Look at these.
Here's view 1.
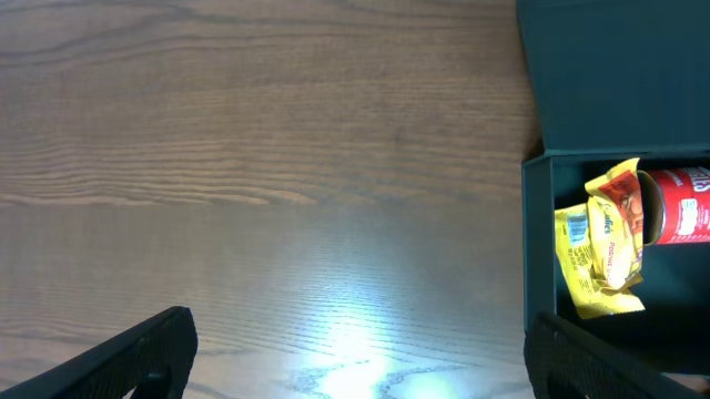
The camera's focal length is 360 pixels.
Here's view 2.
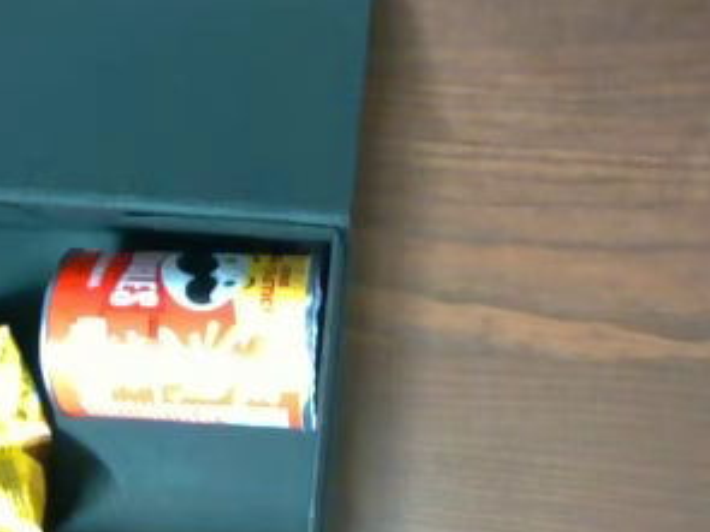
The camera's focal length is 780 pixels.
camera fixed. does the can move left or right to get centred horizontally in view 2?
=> Right
